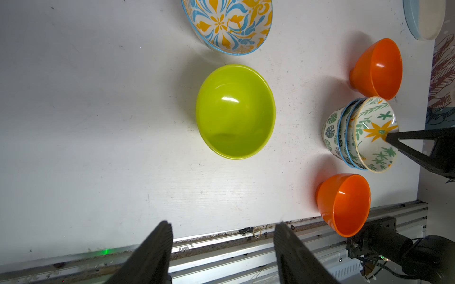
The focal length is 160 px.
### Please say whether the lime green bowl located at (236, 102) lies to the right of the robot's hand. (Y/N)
Y

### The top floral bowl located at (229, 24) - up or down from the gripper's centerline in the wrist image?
Shift up, then it points at the top floral bowl located at (229, 24).

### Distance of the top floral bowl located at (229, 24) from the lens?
The camera is 24 centimetres from the top floral bowl located at (229, 24).

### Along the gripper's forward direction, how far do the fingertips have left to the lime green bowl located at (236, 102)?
That'd be 18 centimetres.

